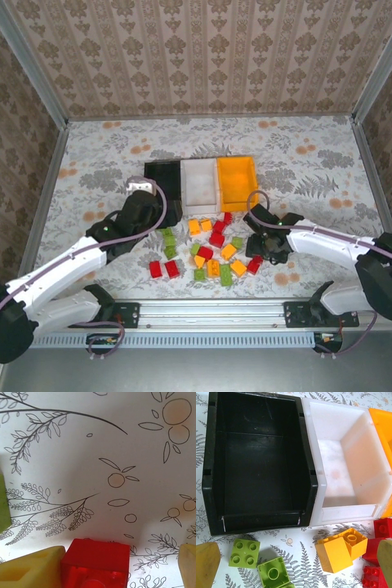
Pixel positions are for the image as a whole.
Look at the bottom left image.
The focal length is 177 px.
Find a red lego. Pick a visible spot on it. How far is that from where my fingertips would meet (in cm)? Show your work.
Where the fingertips would meet: pixel (122, 553), depth ≈ 9.3 cm
Red lego: pixel (95, 567), depth ≈ 8.3 cm
Ahead = object depth - fingertip depth = 8.3 - 9.3 = -1.0 cm
Right of the fingertips ≈ -1.3 cm
Down from the fingertips ≈ 0.3 cm
Straight-line distance = √(ahead² + right² + down²) = √((-1.0)² + (-1.3)² + 0.3²) = 1.7 cm
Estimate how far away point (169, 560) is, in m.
0.103
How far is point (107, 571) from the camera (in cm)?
8.2
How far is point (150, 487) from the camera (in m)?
0.090
